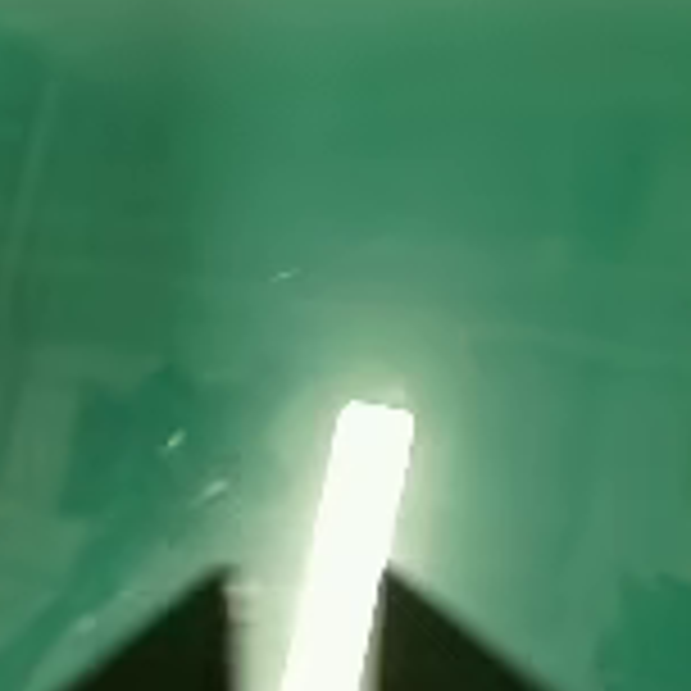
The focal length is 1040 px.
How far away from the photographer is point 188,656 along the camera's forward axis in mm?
126

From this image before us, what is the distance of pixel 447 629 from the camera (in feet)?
0.448

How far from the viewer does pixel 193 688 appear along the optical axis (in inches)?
4.57

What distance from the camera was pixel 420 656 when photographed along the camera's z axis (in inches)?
5.17

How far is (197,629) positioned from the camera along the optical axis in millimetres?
137

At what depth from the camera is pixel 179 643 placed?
0.431 feet
